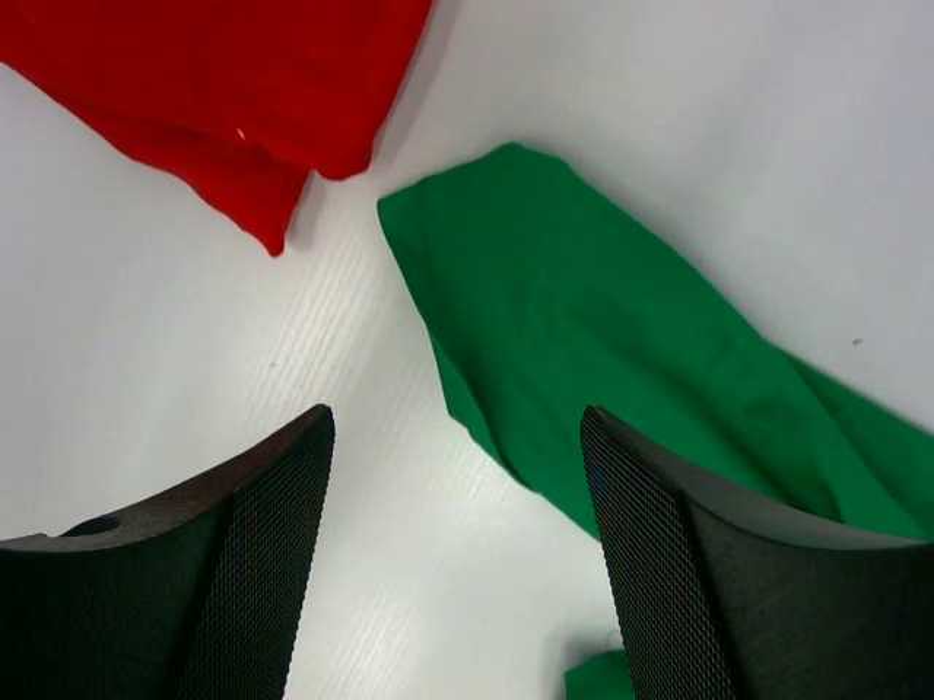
Question: I want to know the distance between the gripper fingertips and the green cloth at 559,309. Reply in plain English.
Answer: Around 157 mm to the green cloth at 559,309.

